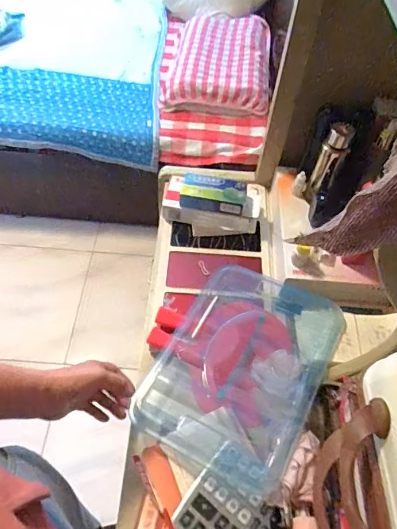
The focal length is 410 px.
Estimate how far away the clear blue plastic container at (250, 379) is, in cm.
65.3
